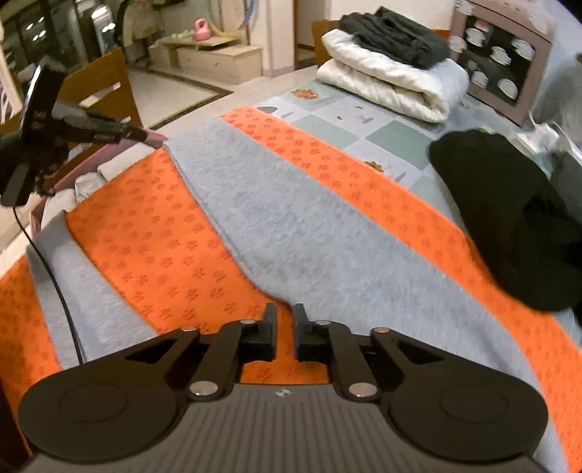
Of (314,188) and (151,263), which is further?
(314,188)

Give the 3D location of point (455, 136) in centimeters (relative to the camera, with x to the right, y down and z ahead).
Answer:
(22.4, -14.1, 28.2)

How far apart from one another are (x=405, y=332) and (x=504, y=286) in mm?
136

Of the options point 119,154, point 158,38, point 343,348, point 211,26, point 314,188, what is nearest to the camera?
point 343,348

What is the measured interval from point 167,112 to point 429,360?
2.540 metres

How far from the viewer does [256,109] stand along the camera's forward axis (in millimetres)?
396

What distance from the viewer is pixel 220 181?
11.39 inches

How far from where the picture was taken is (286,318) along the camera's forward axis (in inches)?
8.08

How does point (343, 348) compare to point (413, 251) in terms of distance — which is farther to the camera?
point (413, 251)

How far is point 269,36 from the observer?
6.635ft

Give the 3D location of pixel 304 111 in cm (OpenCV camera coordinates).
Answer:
(3.2, -21.2, 39.4)

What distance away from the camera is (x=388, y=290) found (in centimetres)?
21.0

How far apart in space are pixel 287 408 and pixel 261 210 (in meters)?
0.224

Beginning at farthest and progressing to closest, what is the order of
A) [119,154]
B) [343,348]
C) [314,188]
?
[119,154], [314,188], [343,348]

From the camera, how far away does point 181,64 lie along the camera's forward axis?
8.653 feet

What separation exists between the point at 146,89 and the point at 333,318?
340.2 cm

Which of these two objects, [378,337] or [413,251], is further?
[413,251]

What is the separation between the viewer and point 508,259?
0.194 meters

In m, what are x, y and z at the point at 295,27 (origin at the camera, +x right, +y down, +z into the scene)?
(0.119, -2.207, 2.110)

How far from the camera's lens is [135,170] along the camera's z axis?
12.53 inches

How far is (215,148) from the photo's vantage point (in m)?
0.327

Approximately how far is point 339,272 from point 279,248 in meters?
0.056

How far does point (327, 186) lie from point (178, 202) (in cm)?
16.6
